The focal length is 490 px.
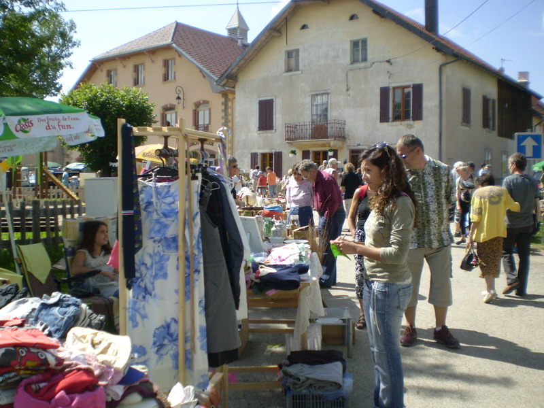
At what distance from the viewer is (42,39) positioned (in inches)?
367

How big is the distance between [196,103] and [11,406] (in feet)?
99.2

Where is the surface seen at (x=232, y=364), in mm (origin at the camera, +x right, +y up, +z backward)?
(-342, -1375, -4230)

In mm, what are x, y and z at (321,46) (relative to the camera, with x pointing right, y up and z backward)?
(2542, 8007, -25062)

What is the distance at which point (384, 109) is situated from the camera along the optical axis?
23547 millimetres

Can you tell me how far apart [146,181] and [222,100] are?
27.7m

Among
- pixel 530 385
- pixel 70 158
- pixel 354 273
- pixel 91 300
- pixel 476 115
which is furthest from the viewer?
pixel 70 158

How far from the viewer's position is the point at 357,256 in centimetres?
467

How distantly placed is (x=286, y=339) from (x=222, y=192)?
1624 millimetres

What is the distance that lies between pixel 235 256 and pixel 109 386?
1.18m

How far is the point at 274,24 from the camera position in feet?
83.6

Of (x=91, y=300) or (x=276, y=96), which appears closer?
(x=91, y=300)

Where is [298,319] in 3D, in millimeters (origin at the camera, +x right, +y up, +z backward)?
(210, -906, -3852)

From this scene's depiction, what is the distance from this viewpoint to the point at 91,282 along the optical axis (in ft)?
17.0

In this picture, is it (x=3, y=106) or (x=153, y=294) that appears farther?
(x=3, y=106)

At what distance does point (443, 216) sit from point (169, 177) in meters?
2.56

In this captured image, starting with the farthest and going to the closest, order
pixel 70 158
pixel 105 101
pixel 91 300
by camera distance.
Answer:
pixel 70 158 → pixel 105 101 → pixel 91 300

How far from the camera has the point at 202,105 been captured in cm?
3125

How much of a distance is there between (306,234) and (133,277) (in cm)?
339

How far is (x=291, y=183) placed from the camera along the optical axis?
7.68 meters

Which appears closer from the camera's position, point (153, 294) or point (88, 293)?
point (153, 294)

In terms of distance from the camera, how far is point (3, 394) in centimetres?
194

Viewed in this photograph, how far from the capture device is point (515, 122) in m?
29.4
